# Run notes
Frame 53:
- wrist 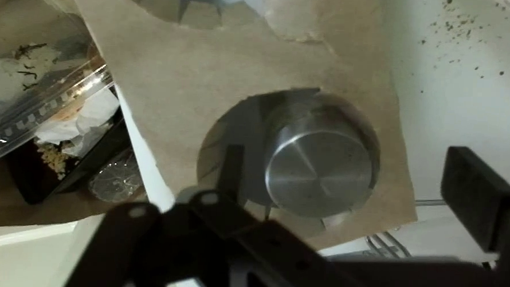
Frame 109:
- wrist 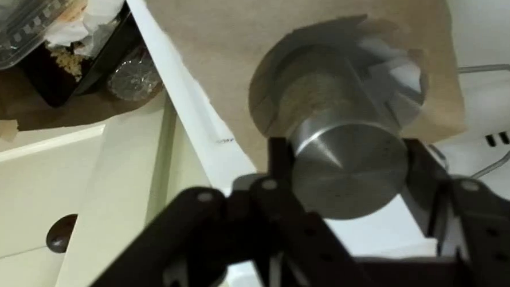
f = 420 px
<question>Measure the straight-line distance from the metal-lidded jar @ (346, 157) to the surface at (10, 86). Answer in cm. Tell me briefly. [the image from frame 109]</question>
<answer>Just about 47.1 cm.</answer>
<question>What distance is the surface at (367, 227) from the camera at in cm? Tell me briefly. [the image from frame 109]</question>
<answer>Approximately 32.6 cm.</answer>
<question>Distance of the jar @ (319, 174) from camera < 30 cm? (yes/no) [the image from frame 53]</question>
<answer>yes</answer>
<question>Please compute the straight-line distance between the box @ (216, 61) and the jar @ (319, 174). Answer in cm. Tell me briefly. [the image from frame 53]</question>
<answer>About 6.3 cm, straight-line.</answer>
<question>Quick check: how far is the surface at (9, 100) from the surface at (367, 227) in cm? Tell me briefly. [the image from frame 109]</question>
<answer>Close to 41.3 cm.</answer>
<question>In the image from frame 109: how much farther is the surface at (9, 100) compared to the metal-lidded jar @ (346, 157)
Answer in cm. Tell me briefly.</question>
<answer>Estimated 33.1 cm.</answer>
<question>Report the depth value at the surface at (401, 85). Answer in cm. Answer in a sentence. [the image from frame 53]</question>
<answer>I'd say 25.6 cm.</answer>
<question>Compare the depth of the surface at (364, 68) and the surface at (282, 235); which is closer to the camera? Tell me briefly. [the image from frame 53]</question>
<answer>The surface at (282, 235), it seems.</answer>
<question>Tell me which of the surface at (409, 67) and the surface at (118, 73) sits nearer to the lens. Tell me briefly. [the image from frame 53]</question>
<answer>The surface at (118, 73), by the look of it.</answer>
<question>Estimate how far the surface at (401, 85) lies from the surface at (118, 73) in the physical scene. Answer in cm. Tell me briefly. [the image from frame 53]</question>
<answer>Estimated: 17.2 cm.</answer>
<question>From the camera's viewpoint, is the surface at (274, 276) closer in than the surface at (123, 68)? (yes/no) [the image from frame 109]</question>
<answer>yes</answer>
